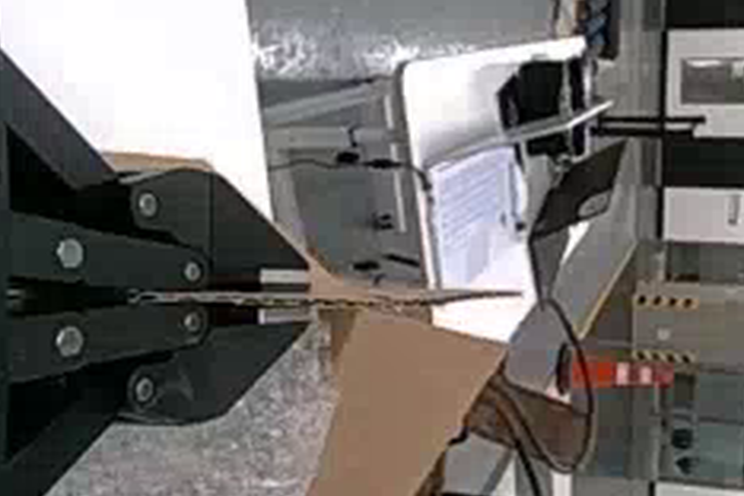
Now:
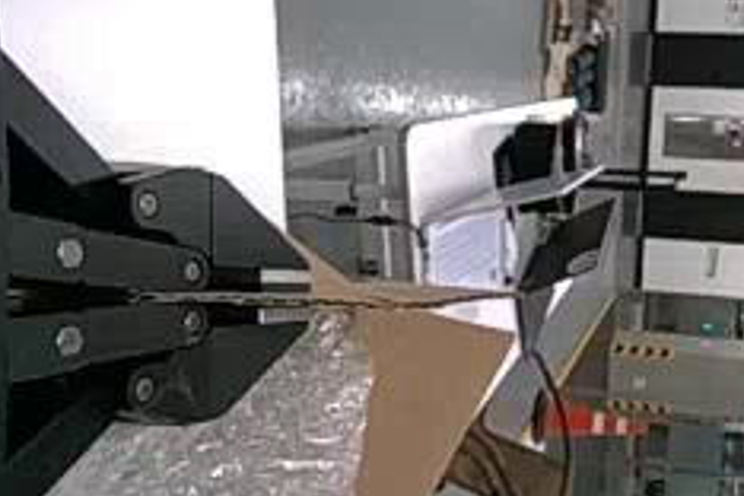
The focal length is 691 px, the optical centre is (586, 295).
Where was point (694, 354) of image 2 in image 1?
[718, 303]
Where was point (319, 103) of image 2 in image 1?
[320, 55]
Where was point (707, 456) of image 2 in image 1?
[733, 405]
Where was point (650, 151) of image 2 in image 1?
[667, 96]
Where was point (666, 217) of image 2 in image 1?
[686, 165]
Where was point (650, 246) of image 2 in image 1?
[670, 195]
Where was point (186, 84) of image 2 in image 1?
[139, 0]
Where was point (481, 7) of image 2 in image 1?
out of view
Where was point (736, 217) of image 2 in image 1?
out of view
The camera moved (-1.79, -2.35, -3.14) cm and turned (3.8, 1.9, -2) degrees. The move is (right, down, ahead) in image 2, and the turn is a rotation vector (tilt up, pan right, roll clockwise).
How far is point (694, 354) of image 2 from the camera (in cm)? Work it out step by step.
Same point in image 1: (718, 303)
Lens distortion: small
Corrected for the turn = (718, 303) rotated by (-3.8, -1.9, 2) degrees = (694, 353)
Shift in y = 353 - 354 = -1 px, too small to triangulate
Depth by eye ≈ 813.3 cm
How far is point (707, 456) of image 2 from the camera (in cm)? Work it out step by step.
Same point in image 1: (733, 405)
Lens distortion: small
Corrected for the turn = (733, 405) rotated by (-3.8, -1.9, 2) degrees = (706, 456)
Shift in x = 706 - 707 = -1 px, too small to triangulate
Depth by eye ≈ 1127.0 cm
